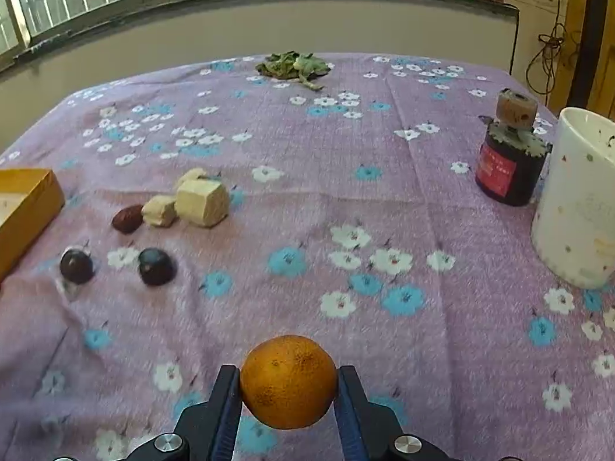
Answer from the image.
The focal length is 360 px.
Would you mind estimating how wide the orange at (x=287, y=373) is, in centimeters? 3.0 cm
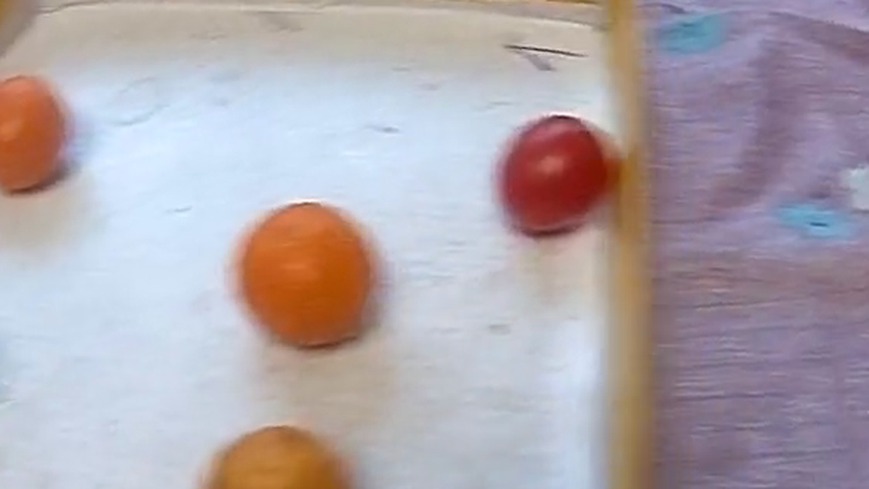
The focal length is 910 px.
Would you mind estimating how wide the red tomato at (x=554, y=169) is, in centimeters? 3.1 cm
